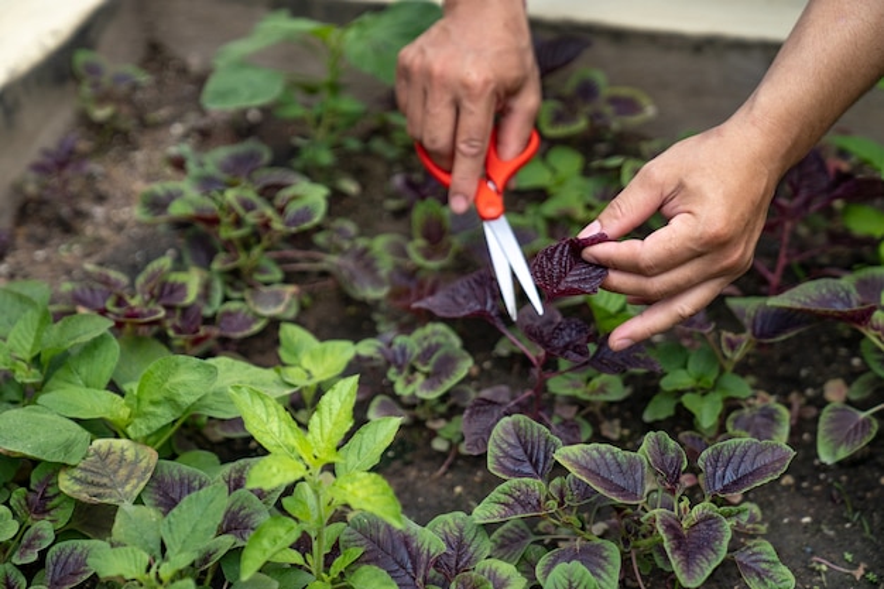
**Estimate depth: the purple leaf at (826,301). Give it in cm.**
Roughly 117.1 cm.

**For this image, determine the depth of the leafy plant at (537,336). Give it in cm.**
About 114.4 cm.

**Which is farther out, the surface at (630,50) or the orange scissor handle at (490,174)?**
Probably the surface at (630,50).

**Looking at this photo, would you say the scissors at (497,219) is nearer to the camera than the surface at (215,496)? Yes or no?**
no

**How far is the purple leaf at (826,301) away from the scissors at (497,219) in cm?**
Roughly 25.1 cm.

**Compute the depth of the surface at (685,379) in camera coordinates. Give it in cm.**
Roughly 119.3 cm from the viewpoint.

**Looking at this photo, what's the depth of the surface at (479,438) in cm?**
The depth is 114.0 cm.

